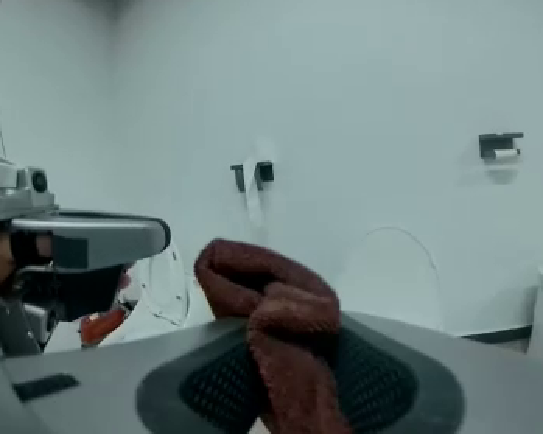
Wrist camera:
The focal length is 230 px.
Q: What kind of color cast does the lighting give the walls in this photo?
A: A cool, bluish-green tint
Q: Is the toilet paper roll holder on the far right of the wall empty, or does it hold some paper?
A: It holds some white paper.
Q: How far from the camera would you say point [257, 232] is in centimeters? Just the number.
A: 125.3
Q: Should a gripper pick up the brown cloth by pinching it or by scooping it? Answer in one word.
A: Pinching
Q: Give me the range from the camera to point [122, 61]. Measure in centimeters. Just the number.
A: 136.9
